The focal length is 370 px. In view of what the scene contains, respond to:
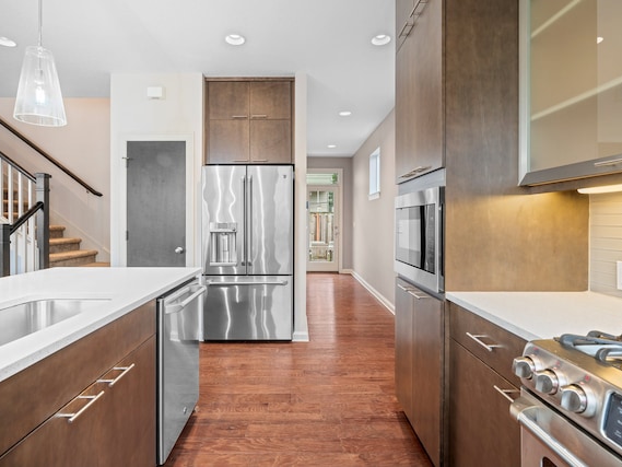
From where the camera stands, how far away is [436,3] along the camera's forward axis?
1.65 meters

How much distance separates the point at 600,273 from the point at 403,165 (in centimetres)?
104

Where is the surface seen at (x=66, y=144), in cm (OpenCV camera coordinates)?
(-392, -142, 577)

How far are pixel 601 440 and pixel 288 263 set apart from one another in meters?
3.10

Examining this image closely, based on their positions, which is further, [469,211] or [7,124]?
[7,124]

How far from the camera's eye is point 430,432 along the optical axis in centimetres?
176

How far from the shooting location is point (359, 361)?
3219 millimetres

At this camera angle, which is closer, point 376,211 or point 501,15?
point 501,15

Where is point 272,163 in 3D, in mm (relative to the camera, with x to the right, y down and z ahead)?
(-403, -730, 3841)

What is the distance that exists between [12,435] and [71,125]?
6.36 m

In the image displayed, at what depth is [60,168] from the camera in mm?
5476

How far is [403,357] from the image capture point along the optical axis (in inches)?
84.8

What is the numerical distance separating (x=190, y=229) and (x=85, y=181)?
126 inches

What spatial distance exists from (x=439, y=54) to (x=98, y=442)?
6.29 ft

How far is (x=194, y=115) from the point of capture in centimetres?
377

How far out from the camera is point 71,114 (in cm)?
578

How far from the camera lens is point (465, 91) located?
1.61m

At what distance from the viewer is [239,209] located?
3677 mm

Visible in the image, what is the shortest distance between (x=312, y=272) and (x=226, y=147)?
5.35 m

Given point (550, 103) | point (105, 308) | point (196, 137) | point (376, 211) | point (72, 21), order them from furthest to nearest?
point (376, 211)
point (196, 137)
point (72, 21)
point (550, 103)
point (105, 308)

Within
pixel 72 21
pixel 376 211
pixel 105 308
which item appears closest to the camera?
pixel 105 308

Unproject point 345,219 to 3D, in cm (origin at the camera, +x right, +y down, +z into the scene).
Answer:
(81, -33, 868)

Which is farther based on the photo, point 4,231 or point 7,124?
point 7,124
